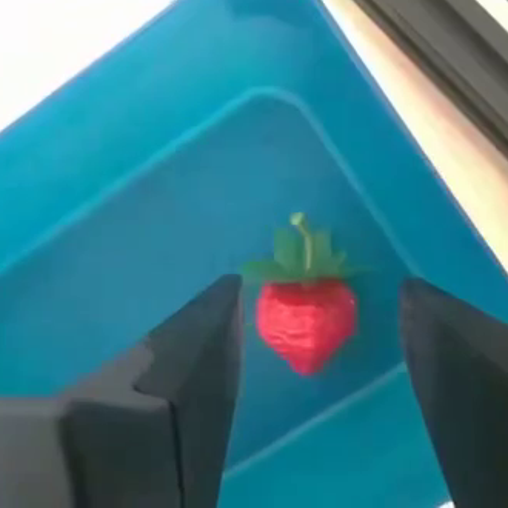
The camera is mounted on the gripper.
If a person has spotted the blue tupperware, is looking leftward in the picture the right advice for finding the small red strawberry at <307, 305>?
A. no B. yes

A. no

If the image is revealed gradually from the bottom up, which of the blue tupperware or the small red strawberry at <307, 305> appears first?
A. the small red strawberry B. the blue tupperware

A. the small red strawberry

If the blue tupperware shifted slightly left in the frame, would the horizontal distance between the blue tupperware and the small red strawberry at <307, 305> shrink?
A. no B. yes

A. no

